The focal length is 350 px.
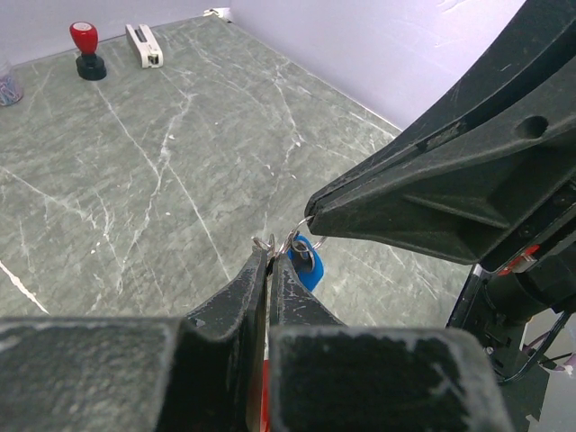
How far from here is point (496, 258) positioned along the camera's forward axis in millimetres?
152

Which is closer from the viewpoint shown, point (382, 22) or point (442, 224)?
point (442, 224)

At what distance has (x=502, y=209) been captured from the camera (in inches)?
5.56

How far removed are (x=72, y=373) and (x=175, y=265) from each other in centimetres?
38.0

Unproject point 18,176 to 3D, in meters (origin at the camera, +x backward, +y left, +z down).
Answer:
(-0.417, 0.322, -0.050)

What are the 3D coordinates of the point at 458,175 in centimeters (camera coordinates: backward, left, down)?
(-13.1, -6.4, -1.6)

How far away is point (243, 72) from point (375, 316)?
49.7 centimetres

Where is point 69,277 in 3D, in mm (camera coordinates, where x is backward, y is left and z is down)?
(-360, 224, 61)

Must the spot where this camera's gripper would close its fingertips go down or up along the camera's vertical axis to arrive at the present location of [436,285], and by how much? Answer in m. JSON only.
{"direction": "down", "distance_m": 0.070}

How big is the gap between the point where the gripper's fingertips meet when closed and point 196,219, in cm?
31.1

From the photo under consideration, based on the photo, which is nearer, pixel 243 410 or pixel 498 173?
pixel 243 410

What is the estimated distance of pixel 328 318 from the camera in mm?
82

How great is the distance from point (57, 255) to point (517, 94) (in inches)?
16.44

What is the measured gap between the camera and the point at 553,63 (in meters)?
0.117

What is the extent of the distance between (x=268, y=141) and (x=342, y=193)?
0.440 metres

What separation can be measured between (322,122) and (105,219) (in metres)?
0.385

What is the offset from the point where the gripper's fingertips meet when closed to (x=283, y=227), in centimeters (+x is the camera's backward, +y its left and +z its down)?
(-31.2, 0.7, -0.7)

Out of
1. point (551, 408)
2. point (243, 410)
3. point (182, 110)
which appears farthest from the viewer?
point (182, 110)

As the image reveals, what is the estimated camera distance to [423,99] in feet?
2.181

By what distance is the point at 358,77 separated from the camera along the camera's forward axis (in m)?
0.719

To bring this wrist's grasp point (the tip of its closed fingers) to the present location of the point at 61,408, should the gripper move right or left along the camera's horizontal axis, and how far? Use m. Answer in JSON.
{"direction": "left", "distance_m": 0.021}

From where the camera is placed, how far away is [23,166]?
0.427 meters

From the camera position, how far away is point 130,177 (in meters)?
0.454

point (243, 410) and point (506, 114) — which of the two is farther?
point (506, 114)

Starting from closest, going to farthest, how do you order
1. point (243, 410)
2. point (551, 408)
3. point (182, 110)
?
1. point (243, 410)
2. point (551, 408)
3. point (182, 110)

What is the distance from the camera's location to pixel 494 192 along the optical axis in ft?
0.465

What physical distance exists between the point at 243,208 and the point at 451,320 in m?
0.298
